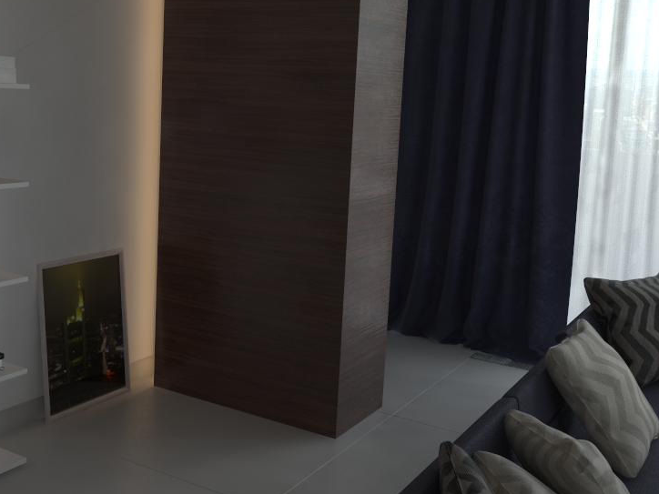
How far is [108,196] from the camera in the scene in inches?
148

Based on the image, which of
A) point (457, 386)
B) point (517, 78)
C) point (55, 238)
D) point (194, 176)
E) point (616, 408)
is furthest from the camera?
point (517, 78)

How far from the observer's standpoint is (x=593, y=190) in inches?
179

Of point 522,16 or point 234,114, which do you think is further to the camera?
point 522,16

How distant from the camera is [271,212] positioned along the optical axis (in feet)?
11.7

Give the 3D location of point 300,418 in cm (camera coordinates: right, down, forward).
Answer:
(-13, 76, 363)

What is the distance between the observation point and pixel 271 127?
350cm

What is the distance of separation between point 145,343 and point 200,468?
1.08 meters

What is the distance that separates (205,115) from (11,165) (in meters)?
0.87

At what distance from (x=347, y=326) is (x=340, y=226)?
44 centimetres

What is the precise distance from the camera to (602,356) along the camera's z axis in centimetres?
277

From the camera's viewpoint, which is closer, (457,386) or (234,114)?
(234,114)

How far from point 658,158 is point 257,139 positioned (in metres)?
2.21

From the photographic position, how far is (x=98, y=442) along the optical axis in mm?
3407

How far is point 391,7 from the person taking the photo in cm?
345

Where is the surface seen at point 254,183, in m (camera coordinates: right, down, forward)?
(-0.34, -0.29, 3.59)

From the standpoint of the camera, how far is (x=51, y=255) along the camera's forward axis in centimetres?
353

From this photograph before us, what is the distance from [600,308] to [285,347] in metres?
1.39

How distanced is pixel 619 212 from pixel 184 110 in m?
2.46

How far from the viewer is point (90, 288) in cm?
373

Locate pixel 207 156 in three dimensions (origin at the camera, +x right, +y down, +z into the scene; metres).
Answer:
(-0.57, -0.42, 3.70)

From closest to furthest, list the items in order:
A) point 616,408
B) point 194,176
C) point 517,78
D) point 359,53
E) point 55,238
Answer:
point 616,408, point 359,53, point 55,238, point 194,176, point 517,78

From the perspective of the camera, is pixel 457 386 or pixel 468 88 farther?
pixel 468 88
